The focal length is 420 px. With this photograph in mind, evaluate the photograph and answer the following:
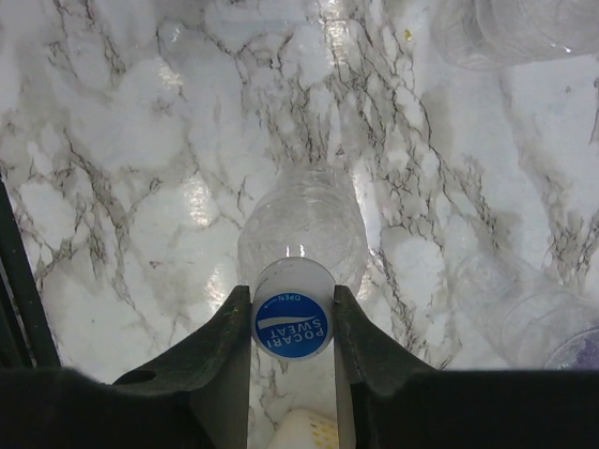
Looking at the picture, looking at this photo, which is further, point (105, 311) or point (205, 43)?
point (105, 311)

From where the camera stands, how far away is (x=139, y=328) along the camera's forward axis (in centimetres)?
37.9

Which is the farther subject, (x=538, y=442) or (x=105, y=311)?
(x=105, y=311)

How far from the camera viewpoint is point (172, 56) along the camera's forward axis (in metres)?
0.32

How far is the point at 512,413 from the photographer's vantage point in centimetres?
3.1

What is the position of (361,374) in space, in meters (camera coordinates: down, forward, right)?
(0.026, 0.071, 0.011)

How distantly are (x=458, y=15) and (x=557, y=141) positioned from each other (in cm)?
13.4

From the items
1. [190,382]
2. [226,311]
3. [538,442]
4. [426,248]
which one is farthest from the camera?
[426,248]

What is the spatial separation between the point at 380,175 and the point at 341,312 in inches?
9.41

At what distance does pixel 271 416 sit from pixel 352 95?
0.993 ft

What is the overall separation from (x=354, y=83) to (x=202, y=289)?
21.1cm

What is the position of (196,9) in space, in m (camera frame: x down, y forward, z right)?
(-0.156, 0.310, -0.075)

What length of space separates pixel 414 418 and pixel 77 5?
36.8 centimetres

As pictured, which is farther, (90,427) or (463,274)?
(463,274)

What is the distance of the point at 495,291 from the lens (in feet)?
1.04

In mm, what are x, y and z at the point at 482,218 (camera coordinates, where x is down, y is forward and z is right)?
(-5, 344, 153)

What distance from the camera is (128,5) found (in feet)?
1.02

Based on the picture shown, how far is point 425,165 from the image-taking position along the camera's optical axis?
334mm

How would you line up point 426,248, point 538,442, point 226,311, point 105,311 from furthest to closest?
point 105,311
point 426,248
point 226,311
point 538,442

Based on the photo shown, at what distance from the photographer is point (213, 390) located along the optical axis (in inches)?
3.08

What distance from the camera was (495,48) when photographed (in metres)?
0.22

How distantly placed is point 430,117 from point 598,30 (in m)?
0.17

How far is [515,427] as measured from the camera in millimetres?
30
